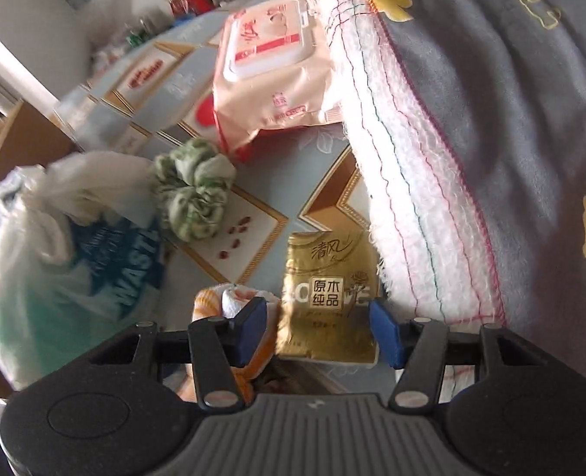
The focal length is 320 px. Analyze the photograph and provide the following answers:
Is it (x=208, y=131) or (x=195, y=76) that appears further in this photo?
(x=195, y=76)

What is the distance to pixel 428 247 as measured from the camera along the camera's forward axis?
13.8 centimetres

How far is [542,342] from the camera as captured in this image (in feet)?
0.34

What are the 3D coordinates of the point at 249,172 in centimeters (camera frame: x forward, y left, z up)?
(25.8, 3.6, 5.3)

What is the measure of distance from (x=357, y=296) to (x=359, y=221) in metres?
0.07

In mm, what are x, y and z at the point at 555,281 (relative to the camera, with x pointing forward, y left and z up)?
(110, -118, -21)

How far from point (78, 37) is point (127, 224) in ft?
6.06

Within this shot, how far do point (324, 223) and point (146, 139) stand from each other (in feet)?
0.79

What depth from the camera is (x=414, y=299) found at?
0.14 metres

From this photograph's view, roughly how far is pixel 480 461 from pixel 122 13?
204.2cm

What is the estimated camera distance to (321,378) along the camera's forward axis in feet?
0.60

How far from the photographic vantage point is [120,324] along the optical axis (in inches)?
8.64

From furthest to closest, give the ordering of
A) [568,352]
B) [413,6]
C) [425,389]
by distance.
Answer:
[413,6] → [568,352] → [425,389]

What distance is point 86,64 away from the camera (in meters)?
1.35

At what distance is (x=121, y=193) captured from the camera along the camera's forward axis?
25.0cm

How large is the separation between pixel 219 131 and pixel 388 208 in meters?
0.16

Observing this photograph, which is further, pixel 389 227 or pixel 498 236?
pixel 389 227

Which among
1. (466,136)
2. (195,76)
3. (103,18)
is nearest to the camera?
(466,136)

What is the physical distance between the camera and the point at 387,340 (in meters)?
0.10

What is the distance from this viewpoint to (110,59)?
4.379 feet

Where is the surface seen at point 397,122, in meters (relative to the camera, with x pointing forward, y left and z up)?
(0.162, -0.056, 0.063)

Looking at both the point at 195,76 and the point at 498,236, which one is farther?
the point at 195,76

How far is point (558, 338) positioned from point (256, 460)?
137 millimetres
